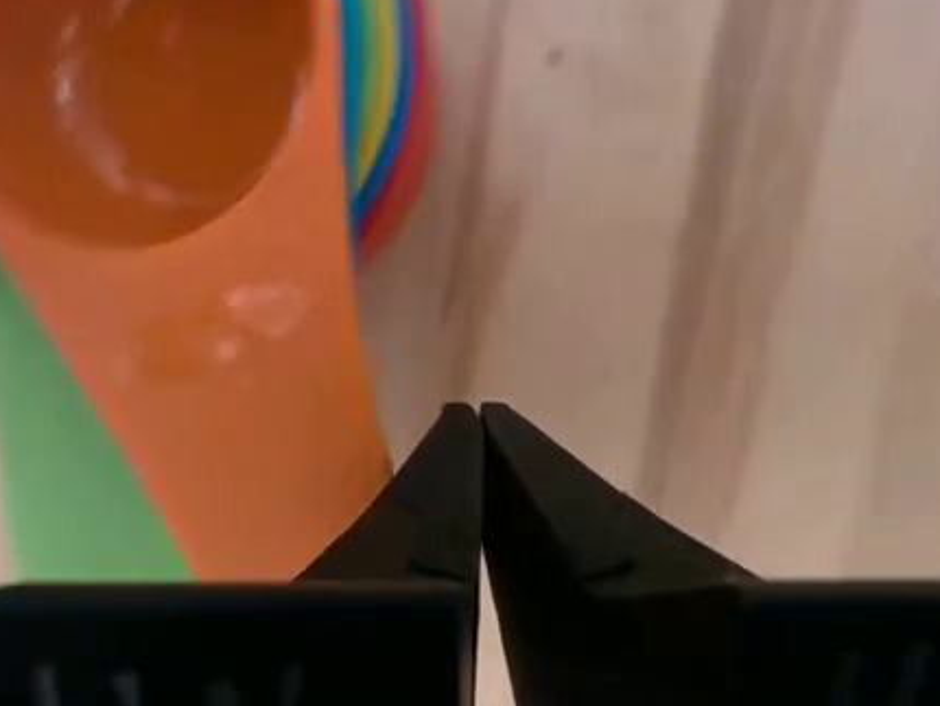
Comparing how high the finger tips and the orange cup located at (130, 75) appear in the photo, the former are lower.
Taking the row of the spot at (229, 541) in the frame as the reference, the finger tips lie above it.
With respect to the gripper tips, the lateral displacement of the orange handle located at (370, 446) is 1.6 cm left.
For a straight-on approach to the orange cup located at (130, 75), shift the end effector 5.6 cm left and 5.4 cm up.
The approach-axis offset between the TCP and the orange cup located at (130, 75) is 2.2 cm.
